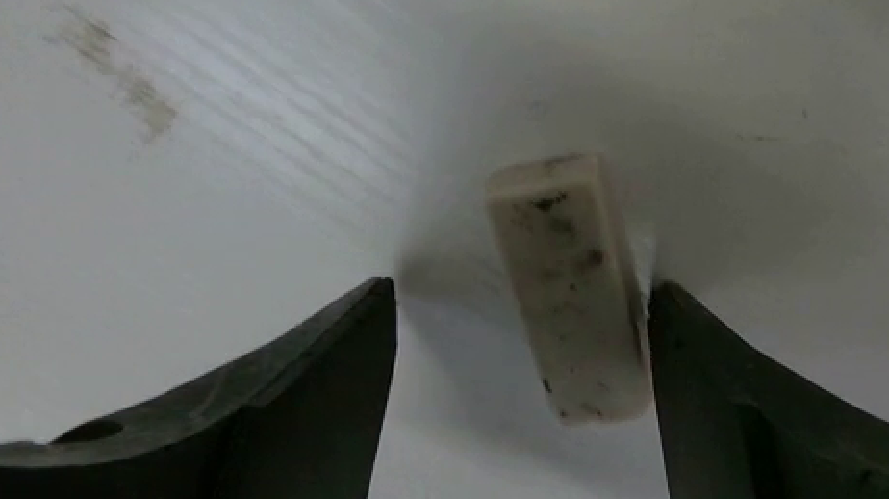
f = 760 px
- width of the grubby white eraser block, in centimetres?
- 2.4 cm
